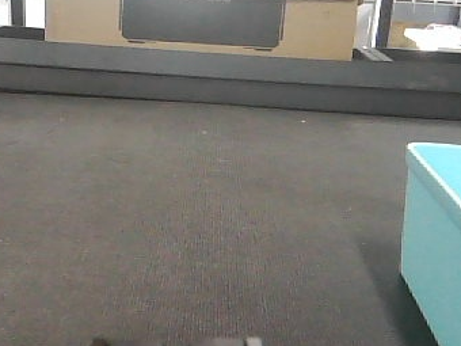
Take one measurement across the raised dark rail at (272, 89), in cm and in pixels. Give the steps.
Physical size ≈ 7.0 cm
Opposite edges: (272, 107), (274, 57)
Size in the image = sqrt((274 - 272)^2 + (107 - 57)^2) = 50 px
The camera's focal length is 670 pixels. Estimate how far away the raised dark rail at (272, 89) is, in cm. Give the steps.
Distance = focal length * physical size / size in the image = 670 * 7.0 / 50 = 93.8 cm
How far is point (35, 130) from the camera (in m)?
0.807
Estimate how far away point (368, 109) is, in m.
0.963
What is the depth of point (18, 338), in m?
0.403
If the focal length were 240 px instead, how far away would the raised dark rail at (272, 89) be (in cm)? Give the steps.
Distance = focal length * physical size / size in the image = 240 * 7.0 / 50 = 33.6 cm
